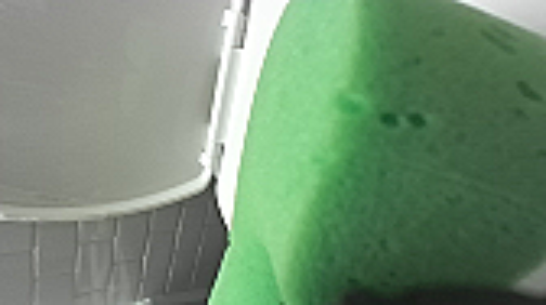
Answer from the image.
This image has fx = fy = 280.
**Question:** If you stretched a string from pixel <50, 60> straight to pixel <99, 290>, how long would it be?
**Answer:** 26.7 inches

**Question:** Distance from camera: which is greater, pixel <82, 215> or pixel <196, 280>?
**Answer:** Pixel <196, 280>

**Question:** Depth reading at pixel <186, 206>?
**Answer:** 32.1 inches

